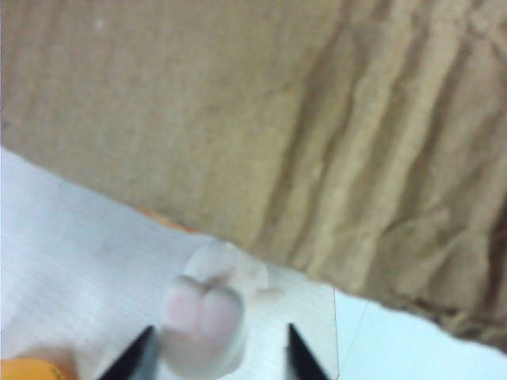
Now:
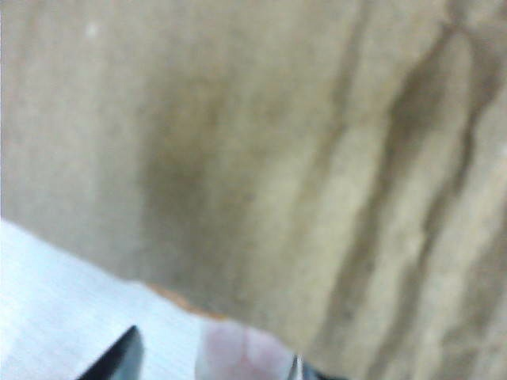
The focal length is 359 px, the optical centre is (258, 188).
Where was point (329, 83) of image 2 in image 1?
[262, 62]
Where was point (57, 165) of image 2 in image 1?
[73, 121]
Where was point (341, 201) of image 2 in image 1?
[271, 143]
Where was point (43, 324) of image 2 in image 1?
[45, 288]
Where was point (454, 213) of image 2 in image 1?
[341, 148]
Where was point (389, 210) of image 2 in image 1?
[302, 148]
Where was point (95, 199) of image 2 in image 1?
[101, 145]
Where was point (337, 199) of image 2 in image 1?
[268, 142]
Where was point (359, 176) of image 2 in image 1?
[283, 126]
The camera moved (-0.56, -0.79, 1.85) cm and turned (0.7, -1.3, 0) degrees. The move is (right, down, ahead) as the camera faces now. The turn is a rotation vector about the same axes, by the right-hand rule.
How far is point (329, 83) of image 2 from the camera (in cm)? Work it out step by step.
Same point in image 1: (262, 62)
Lens distortion: small
Without the rotation = (262, 62) rotated by (-0.7, 1.3, 0) degrees = (270, 67)
Parallax in x = 270 - 329 = -59 px
Pixels from centre = 270 - 258 = 12 px
Depth = (focal length * move right - pixels from centre * move ahead) / parallax = (359 * (-0.56) - 12 * 1.85) / (-59) = (-201.04 - 22.2) / (-59) = -223.24 / (-59) = 3.8 cm
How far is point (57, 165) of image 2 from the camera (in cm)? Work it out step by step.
Same point in image 1: (73, 121)
Lens distortion: small
Without the rotation = (73, 121) rotated by (-0.7, 1.3, 0) degrees = (84, 126)
Parallax in y = 126 - 165 = -39 px
Pixels from centre = 126 - 188 = -62 px
Depth = (focal length * move down - pixels from centre * move ahead) / parallax = (359 * (-0.79) - (-62) * 1.85) / (-39) = (-283.61 - (-114.7)) / (-39) = -168.91 / (-39) = 4.3 cm
